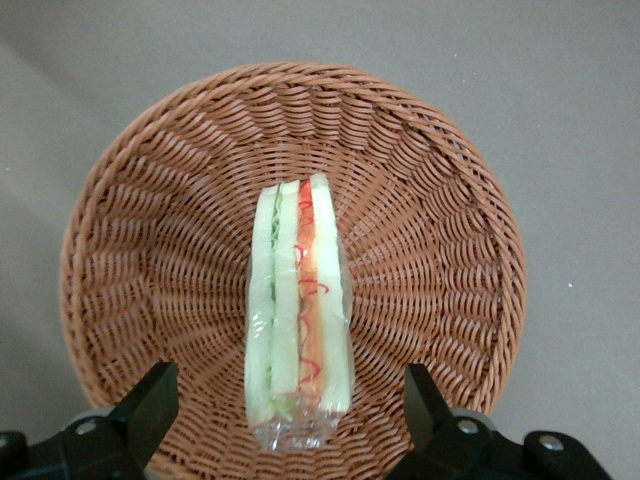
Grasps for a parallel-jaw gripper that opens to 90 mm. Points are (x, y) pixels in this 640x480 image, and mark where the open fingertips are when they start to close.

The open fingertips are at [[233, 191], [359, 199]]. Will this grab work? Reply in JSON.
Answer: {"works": false, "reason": "slips"}

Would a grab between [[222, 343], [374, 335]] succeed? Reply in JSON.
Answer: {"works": true}

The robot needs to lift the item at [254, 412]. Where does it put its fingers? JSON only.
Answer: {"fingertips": [[215, 341], [381, 321]]}

